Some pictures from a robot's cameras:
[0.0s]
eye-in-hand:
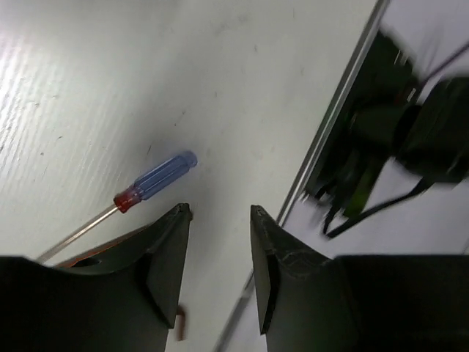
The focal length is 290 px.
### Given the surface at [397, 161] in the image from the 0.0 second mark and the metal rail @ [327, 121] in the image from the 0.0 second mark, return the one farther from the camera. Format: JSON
{"value": "metal rail @ [327, 121] in the image from the 0.0 second mark"}

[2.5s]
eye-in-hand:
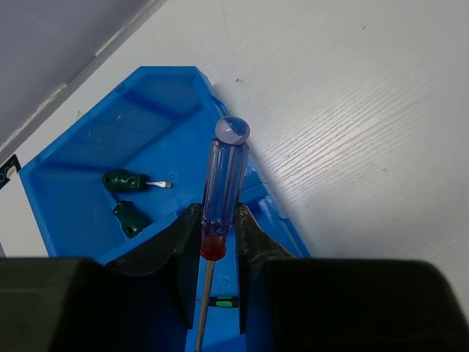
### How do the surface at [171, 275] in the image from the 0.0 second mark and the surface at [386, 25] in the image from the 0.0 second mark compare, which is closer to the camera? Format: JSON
{"value": "surface at [171, 275] in the image from the 0.0 second mark"}

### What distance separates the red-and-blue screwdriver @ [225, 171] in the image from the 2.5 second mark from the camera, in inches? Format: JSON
{"value_in": 4.7}

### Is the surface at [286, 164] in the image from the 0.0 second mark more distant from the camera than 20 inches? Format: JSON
{"value": false}

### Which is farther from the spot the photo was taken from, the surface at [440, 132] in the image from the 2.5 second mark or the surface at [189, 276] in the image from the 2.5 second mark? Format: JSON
{"value": "surface at [440, 132] in the image from the 2.5 second mark"}

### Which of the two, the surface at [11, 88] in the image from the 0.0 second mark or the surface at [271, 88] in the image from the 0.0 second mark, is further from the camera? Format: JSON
{"value": "surface at [271, 88] in the image from the 0.0 second mark"}

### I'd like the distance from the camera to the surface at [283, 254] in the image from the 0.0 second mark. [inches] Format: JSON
{"value_in": 3.2}

